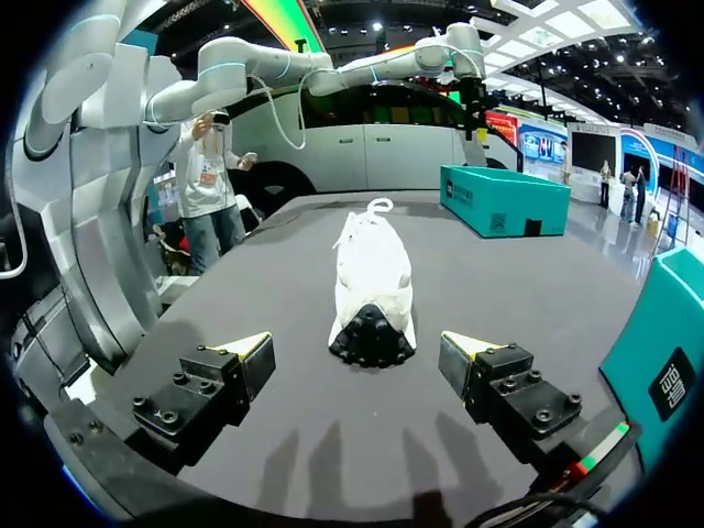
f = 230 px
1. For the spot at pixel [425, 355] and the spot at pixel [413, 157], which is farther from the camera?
The spot at pixel [413, 157].
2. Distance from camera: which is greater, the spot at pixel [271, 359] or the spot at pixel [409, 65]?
The spot at pixel [409, 65].
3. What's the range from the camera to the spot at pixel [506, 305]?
Approximately 270 millimeters.
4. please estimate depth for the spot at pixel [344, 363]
Approximately 220 millimeters.
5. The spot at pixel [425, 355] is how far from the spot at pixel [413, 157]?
Approximately 2603 millimeters.
